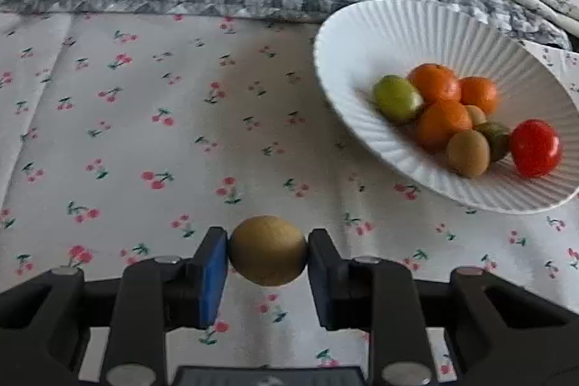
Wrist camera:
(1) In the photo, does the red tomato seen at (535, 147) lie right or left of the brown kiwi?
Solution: right
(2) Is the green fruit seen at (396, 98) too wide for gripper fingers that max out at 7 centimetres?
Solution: nope
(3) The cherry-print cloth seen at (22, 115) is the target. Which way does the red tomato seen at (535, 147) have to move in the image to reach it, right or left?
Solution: left
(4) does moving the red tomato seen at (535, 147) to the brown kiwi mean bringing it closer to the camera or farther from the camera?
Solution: closer
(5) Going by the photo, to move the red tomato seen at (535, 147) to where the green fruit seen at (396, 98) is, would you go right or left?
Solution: left
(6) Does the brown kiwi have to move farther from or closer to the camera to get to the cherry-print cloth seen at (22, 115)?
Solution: farther
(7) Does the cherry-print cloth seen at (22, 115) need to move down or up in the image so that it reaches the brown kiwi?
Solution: down
